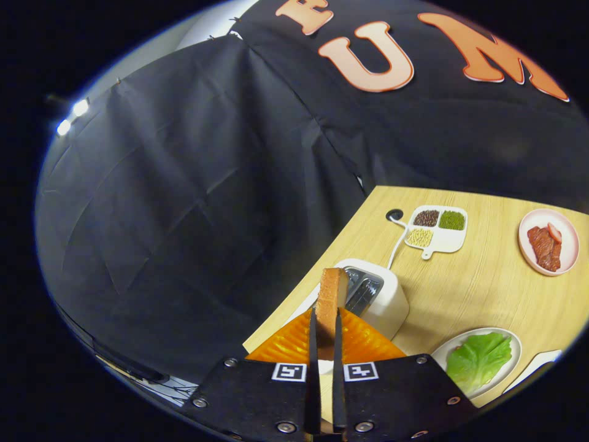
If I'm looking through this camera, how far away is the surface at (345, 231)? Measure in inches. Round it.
It's 26 in away.
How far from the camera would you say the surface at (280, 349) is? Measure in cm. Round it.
8 cm.
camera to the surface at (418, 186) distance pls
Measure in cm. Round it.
Somewhere near 77 cm.
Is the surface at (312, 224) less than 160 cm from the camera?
Yes.
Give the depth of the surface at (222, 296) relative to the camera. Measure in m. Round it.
The surface at (222, 296) sits about 0.79 m away.
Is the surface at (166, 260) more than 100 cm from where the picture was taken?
No.
